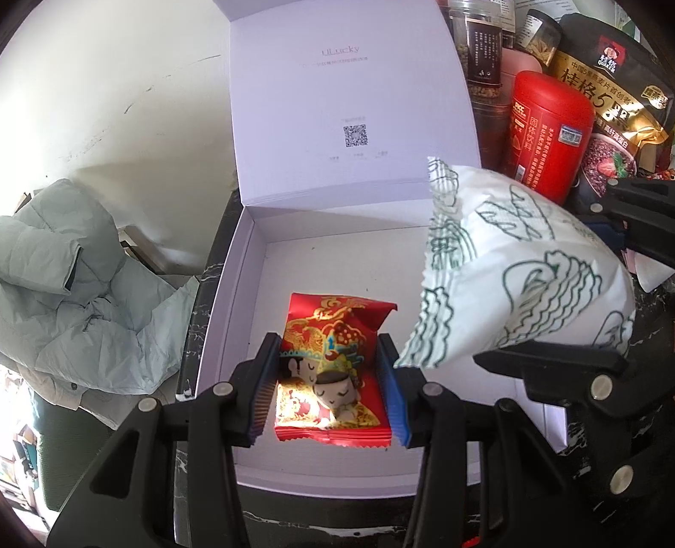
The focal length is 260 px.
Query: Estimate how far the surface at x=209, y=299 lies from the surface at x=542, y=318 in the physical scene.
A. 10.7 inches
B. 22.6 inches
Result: A. 10.7 inches
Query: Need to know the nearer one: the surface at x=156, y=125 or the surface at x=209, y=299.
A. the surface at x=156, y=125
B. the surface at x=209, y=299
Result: B. the surface at x=209, y=299
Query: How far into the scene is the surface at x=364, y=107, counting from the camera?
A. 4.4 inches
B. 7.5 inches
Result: B. 7.5 inches
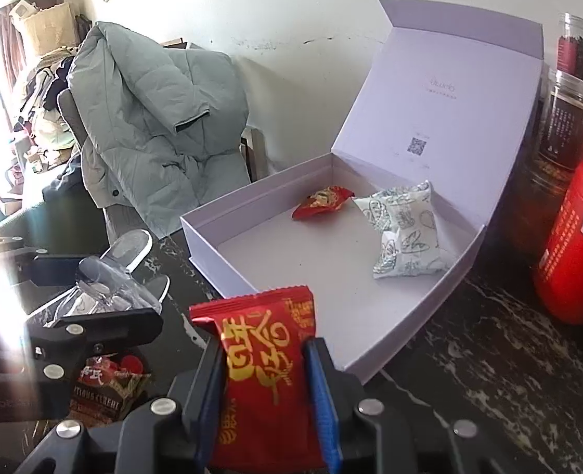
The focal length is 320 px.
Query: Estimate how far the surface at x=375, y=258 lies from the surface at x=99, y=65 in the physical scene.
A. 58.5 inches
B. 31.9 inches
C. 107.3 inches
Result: B. 31.9 inches
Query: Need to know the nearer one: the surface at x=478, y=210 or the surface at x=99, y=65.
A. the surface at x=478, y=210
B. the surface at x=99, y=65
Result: A. the surface at x=478, y=210
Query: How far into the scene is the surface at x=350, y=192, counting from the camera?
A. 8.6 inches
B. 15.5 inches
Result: B. 15.5 inches
